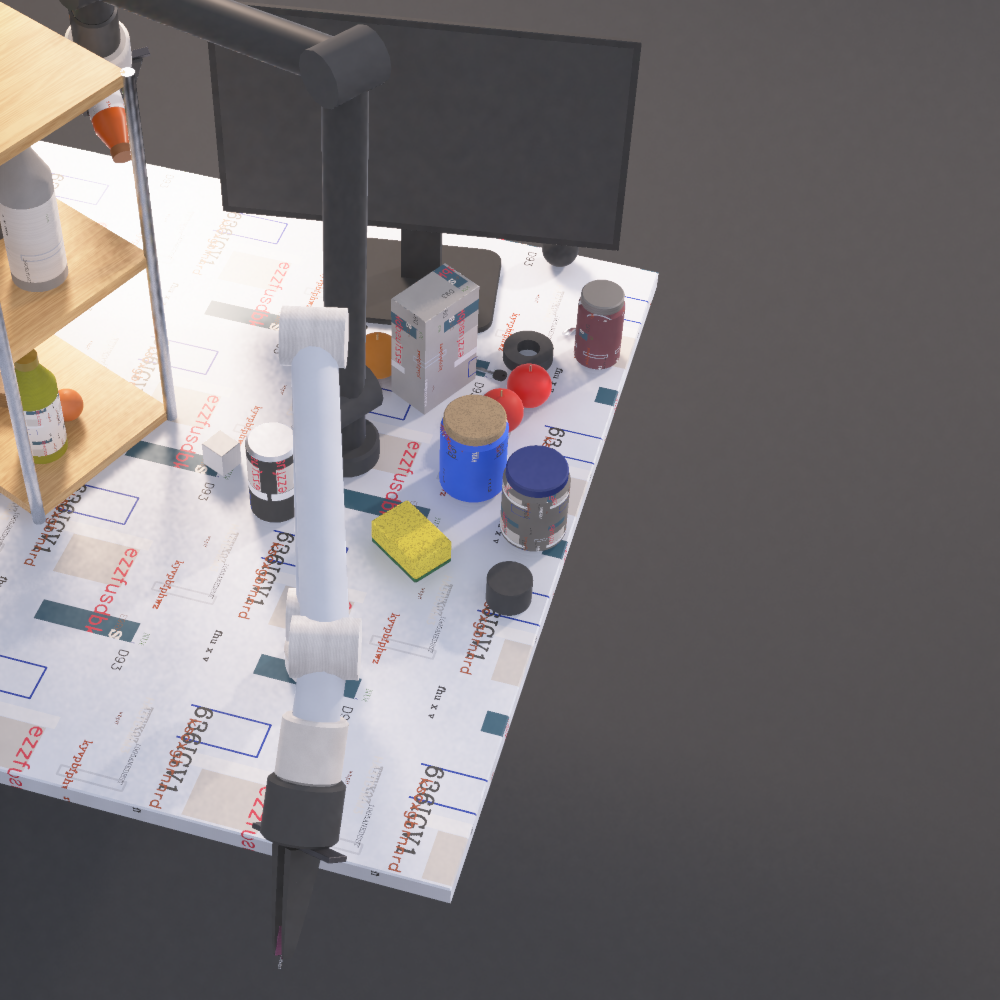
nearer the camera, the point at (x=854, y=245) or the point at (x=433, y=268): point at (x=433, y=268)
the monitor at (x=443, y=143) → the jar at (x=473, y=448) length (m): 0.43
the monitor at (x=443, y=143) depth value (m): 2.53
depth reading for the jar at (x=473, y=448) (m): 2.39
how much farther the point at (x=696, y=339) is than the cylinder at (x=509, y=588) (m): 1.27
